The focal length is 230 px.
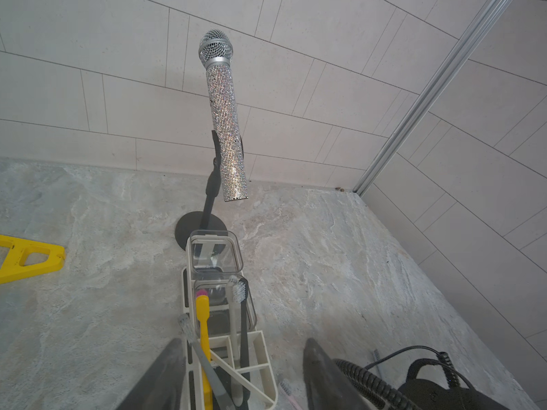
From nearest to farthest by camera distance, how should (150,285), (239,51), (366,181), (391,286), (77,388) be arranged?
(77,388) < (150,285) < (239,51) < (391,286) < (366,181)

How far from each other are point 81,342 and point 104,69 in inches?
17.74

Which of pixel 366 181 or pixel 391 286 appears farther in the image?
pixel 366 181

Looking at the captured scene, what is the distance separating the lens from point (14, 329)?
24.7 cm

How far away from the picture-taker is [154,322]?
1.052 ft

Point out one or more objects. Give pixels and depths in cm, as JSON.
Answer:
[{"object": "holder", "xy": [265, 350], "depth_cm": 25.3}]

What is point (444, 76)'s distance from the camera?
0.707 meters

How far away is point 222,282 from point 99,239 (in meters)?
0.261

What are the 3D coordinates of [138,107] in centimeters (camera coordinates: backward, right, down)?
(-47.9, -29.8, -20.1)

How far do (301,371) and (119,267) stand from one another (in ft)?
1.112

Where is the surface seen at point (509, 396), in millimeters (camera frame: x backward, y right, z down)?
(-489, 448, 345)

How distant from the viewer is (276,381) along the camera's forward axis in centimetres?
33.4

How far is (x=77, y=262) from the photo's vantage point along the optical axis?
13.11 inches

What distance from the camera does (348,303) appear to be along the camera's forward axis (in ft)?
1.628

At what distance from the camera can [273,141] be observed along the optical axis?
26.17 inches

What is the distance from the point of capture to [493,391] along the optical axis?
0.483m

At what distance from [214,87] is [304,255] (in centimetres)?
38.3

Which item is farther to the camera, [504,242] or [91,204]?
[504,242]
